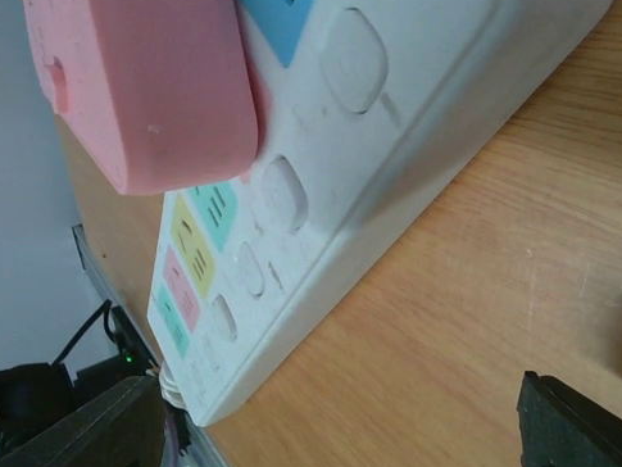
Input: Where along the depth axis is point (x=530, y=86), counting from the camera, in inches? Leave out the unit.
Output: 3.3
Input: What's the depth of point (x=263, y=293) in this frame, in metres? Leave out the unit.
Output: 0.150
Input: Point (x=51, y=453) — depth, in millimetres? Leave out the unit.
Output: 66
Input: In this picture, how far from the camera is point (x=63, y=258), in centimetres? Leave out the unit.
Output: 78.0
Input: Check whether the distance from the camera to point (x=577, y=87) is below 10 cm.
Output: yes
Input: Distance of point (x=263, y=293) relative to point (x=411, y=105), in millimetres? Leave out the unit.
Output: 88
